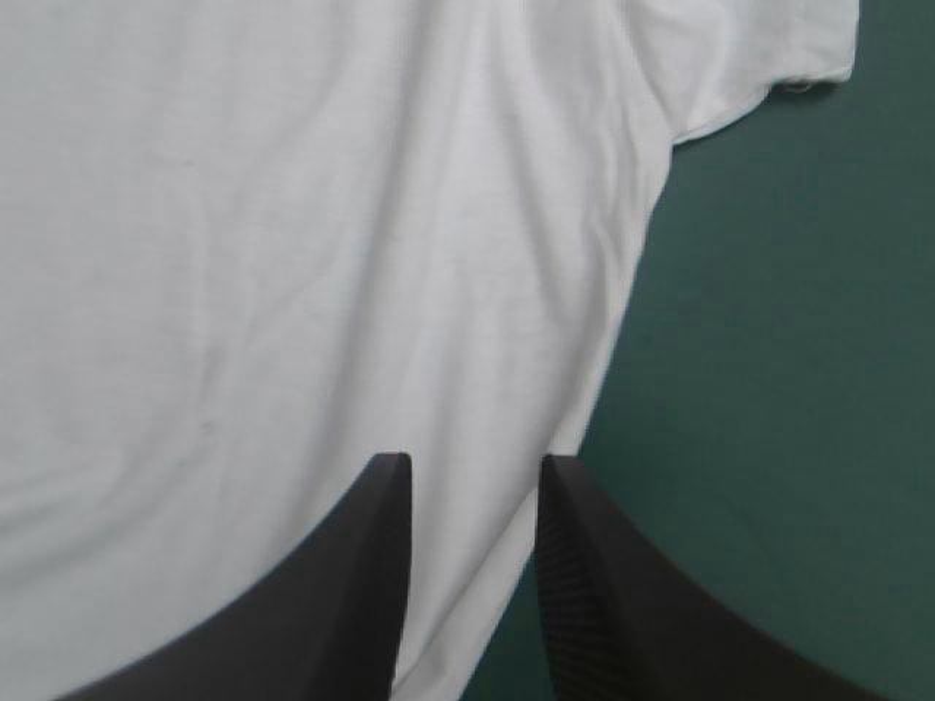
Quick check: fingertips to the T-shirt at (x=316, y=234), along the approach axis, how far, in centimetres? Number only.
14.4
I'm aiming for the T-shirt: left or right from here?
left
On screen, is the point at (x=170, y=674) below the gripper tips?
yes
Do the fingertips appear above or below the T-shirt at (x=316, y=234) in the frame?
below
